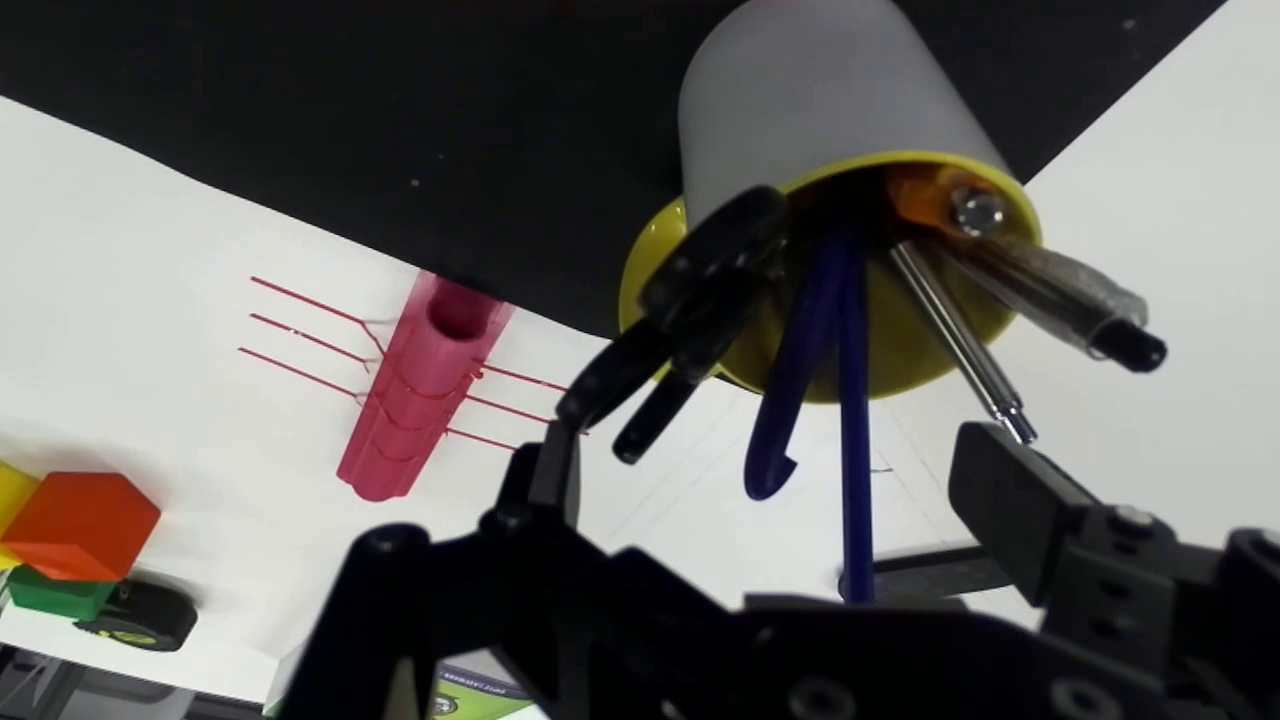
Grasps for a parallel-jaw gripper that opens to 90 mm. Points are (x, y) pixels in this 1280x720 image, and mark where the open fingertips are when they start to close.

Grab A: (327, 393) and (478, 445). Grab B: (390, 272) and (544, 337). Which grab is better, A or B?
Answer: A

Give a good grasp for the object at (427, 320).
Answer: [[353, 383], [474, 419]]

